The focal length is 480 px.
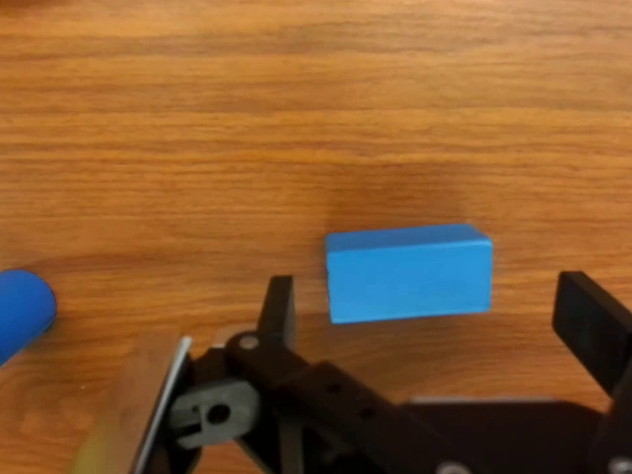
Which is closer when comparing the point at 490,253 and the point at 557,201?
the point at 490,253

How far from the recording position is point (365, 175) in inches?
7.76

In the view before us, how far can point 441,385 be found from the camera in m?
0.224

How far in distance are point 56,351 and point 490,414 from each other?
0.201 metres

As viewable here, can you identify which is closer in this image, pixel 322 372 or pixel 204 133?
pixel 322 372

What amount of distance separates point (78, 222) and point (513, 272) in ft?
0.610

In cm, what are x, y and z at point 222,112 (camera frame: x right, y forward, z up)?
(-3.6, 19.2, 4.9)

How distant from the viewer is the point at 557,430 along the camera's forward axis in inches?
3.35

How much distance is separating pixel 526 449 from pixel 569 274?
0.279ft

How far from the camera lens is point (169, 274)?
0.212 metres

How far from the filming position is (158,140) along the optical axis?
0.642 ft

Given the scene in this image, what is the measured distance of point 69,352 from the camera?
22.4cm

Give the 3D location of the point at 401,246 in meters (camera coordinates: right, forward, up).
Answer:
(0.030, 0.170, -0.003)

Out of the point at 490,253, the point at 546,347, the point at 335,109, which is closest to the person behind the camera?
the point at 490,253

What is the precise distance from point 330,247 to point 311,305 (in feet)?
0.145

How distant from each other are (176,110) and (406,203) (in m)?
0.099

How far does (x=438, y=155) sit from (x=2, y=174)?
17.5 centimetres

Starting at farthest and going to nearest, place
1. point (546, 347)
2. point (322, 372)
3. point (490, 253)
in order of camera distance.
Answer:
1. point (546, 347)
2. point (490, 253)
3. point (322, 372)

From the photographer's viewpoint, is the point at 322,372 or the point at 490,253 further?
the point at 490,253

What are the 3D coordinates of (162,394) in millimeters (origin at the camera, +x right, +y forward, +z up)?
(-30, 97, -31)

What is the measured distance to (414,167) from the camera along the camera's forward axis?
19.6 cm

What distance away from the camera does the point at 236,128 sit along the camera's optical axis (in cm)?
19.3

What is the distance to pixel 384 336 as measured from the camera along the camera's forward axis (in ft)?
0.714
